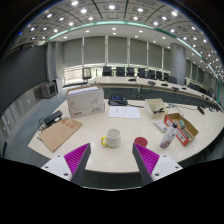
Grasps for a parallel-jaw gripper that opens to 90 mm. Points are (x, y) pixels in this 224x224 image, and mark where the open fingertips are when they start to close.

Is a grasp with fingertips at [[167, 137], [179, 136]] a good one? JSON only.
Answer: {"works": false, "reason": "misses"}

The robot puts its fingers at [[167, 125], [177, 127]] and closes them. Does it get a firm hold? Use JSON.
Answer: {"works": true}

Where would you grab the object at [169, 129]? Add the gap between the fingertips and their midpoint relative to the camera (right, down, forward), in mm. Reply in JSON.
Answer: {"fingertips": [[166, 127], [178, 127]], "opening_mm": 85, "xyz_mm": [339, 92, 400]}

